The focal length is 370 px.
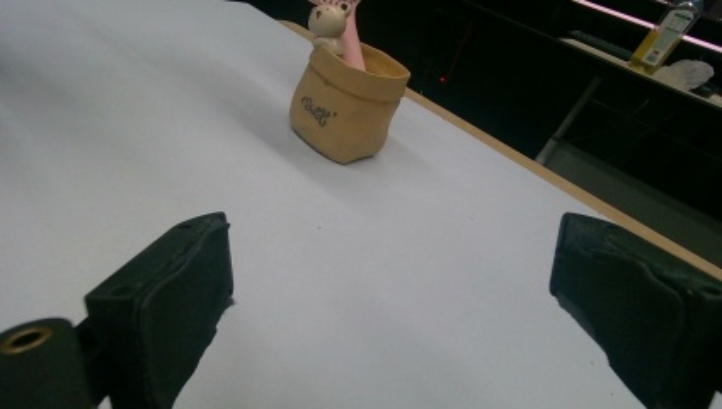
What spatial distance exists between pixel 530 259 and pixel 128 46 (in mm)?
404

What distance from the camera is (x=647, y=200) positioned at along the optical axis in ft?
4.670

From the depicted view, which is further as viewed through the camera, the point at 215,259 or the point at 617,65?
the point at 617,65

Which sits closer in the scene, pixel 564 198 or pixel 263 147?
pixel 263 147

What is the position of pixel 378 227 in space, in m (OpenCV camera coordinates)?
(0.013, 0.016, 0.251)

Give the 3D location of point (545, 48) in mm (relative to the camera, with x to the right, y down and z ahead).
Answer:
(498, -418, 988)

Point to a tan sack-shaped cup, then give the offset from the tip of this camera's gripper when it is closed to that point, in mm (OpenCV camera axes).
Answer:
[346,104], offset (-19, -79, 157)

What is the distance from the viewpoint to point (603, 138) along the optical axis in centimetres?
144.9

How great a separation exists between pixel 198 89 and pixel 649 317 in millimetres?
347

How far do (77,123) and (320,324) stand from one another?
0.681ft

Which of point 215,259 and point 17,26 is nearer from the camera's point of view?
point 215,259

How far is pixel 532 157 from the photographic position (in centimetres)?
160.5

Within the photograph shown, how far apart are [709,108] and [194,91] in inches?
42.31

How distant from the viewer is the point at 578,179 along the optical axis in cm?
155.0

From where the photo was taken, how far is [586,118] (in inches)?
57.38

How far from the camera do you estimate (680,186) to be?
1.357 m

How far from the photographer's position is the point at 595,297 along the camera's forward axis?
0.077 m

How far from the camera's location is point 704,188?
131.7 centimetres
